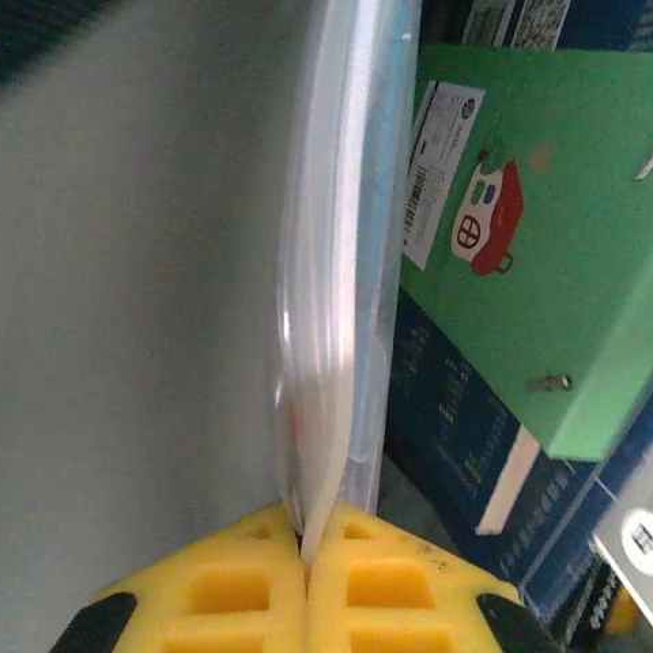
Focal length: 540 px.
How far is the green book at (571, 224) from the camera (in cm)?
13.7
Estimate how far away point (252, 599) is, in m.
0.070
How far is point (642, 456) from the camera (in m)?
0.133
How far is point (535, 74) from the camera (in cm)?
14.9
